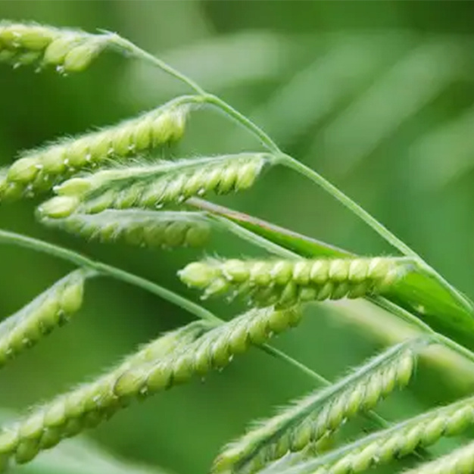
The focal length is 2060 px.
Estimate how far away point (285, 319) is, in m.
0.281
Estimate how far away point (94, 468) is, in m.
0.399
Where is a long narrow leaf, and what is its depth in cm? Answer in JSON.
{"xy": [403, 294], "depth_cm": 30.0}
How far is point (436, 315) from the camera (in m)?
0.301
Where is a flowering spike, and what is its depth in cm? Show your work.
Position in the image: (294, 278)
Endpoints: (182, 279), (401, 275)
Size in pixels = sqrt((401 - 182)^2 + (279 - 275)^2) = 219 px
Physical size ≈ 2.9 cm
Distance from the camera = focal length * physical size / size in pixels = 2060 * 2.9 / 219 = 27.3 cm
